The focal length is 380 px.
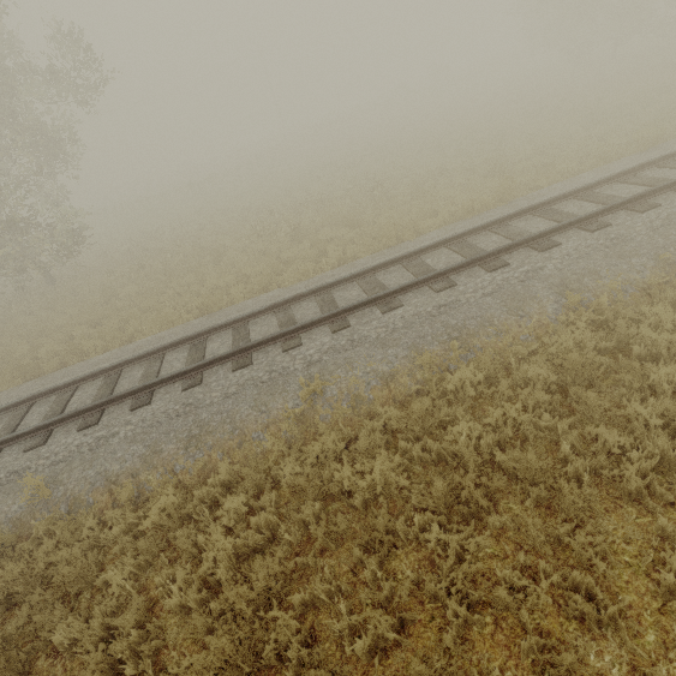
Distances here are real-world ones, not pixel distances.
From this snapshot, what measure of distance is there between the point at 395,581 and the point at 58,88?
2357 cm

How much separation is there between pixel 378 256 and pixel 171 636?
9.39m

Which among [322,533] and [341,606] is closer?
[341,606]

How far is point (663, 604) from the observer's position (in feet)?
11.5

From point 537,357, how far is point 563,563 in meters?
3.05

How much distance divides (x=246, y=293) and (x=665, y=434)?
10599mm

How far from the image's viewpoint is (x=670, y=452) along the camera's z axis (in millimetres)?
4322

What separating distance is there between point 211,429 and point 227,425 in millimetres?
291

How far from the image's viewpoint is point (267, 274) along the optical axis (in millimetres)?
11917

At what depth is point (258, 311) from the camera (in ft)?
31.0

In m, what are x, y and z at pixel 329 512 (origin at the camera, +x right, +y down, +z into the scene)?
(-0.12, 2.46, 5.34)

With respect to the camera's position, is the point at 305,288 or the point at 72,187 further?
the point at 72,187

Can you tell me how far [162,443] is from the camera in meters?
6.83

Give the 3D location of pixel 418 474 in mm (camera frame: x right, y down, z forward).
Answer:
(1151, 1961, 5420)

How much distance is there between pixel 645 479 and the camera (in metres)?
4.15

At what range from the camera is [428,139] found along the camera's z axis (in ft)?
81.1

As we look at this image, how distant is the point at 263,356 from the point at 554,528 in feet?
19.0

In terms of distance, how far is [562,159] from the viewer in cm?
1351

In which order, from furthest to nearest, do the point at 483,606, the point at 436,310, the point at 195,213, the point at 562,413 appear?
the point at 195,213
the point at 436,310
the point at 562,413
the point at 483,606

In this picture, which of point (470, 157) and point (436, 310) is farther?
point (470, 157)

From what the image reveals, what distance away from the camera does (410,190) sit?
52.6ft

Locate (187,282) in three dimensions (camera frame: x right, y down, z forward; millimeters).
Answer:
(-5797, -2120, 15026)

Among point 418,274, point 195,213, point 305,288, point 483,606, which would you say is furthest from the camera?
point 195,213
